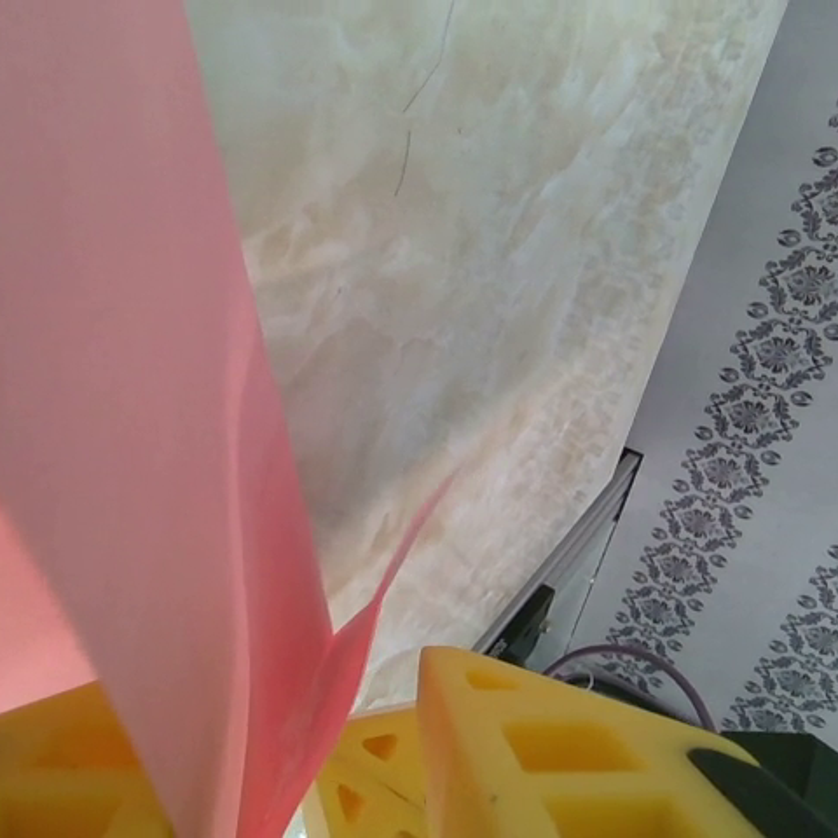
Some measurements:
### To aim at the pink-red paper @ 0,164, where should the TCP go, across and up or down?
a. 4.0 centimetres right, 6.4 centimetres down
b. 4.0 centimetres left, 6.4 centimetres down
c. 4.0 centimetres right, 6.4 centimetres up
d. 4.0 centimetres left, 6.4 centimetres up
d.

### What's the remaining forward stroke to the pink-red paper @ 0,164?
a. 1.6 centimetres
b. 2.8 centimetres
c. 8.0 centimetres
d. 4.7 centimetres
a.

